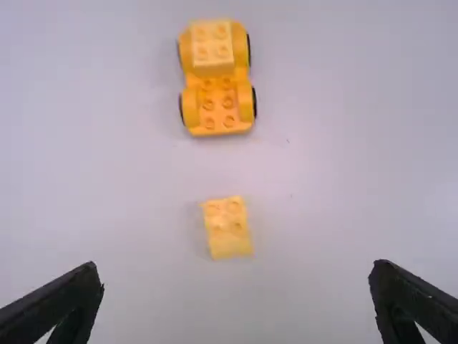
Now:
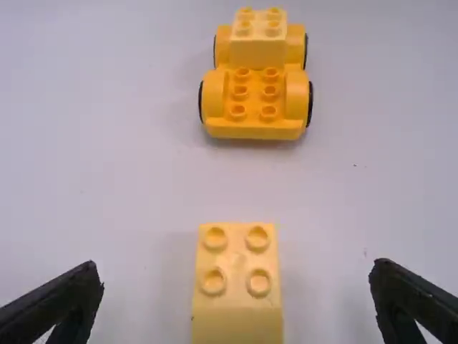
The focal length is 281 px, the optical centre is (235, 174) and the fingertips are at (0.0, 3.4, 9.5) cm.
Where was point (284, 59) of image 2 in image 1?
[234, 66]
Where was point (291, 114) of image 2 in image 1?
[244, 118]
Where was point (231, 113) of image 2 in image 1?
[205, 124]
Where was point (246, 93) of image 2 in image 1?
[212, 104]
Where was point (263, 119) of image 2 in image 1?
[227, 125]
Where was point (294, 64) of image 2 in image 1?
[242, 69]
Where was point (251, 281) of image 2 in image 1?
[233, 228]
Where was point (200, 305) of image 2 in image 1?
[212, 243]
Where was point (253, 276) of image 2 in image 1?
[234, 226]
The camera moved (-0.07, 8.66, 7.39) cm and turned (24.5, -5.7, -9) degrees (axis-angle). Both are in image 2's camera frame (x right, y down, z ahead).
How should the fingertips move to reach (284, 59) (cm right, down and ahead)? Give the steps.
In image 1: (234, 66)
Lens distortion: small
Corrected for the turn = (234, 66) rotated by (-24.5, 5.7, 9) degrees = (268, 194)
Disparity in y = 194 − 59 = 135 px
Pixels from centre = 194 − 174 = 20 px
Depth = (focal length × move down − pixels from centre × move ahead) / disparity = (281 × 8.66 − 20 × 7.39) / 135 = (2433.46 − 147.8) / 135 = 2285.66 / 135 = 16.9 cm
Right of the camera = (x − centre x) × depth / focal length = (284 − 235) × 16.9 / 281 = 2.9 cm
Down from the camera = (y − centre y) × depth / focal length = (59 − 174) × 16.9 / 281 = -6.9 cm
Offset = (right, down, depth) − fingertips = (2.9, -6.9, 16.9) − (0.0, 3.4, 9.5) = (2.9, -10.3, 7.4) cm
Between the fingers? no
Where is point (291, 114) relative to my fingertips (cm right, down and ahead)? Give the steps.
In image 1: (244, 118)
Lens distortion: small
Corrected for the turn = (244, 118) rotated by (-24.5, 5.7, 9) degrees = (272, 244)
Disparity in y = 244 − 114 = 130 px
Pixels from centre = 244 − 174 = 70 px
Depth = (focal length × move down − pixels from centre × move ahead) / disparity = (281 × 8.66 − 70 × 7.39) / 130 = (2433.46 − 517.3) / 130 = 1916.16 / 130 = 14.7 cm
Right of the camera = (x − centre x) × depth / focal length = (291 − 235) × 14.7 / 281 = 2.9 cm
Down from the camera = (y − centre y) × depth / focal length = (114 − 174) × 14.7 / 281 = -3.1 cm
Offset = (right, down, depth) − fingertips = (2.9, -3.1, 14.7) − (0.0, 3.4, 9.5) = (2.9, -6.5, 5.2) cm
Between the fingers? no
